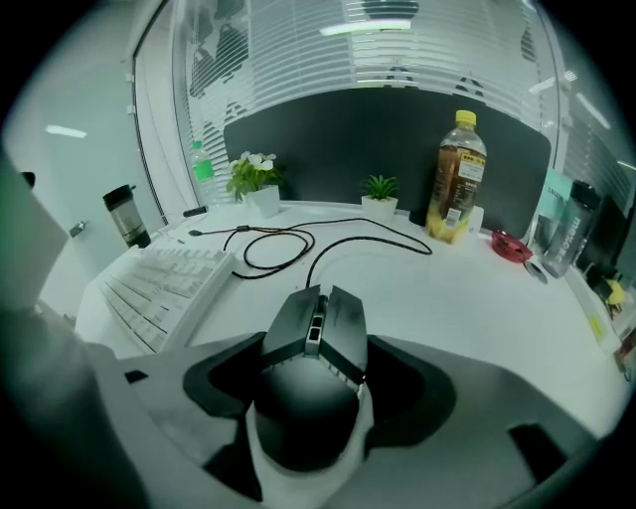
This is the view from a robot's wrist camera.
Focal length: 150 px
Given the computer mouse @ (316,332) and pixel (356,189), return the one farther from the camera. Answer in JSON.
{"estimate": "pixel (356,189)"}
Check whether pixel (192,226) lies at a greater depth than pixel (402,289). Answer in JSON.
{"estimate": true}
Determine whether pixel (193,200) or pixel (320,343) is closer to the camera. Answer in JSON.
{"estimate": "pixel (320,343)"}
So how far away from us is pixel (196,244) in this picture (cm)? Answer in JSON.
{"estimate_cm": 26.1}
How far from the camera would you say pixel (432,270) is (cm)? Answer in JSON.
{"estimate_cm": 15.6}
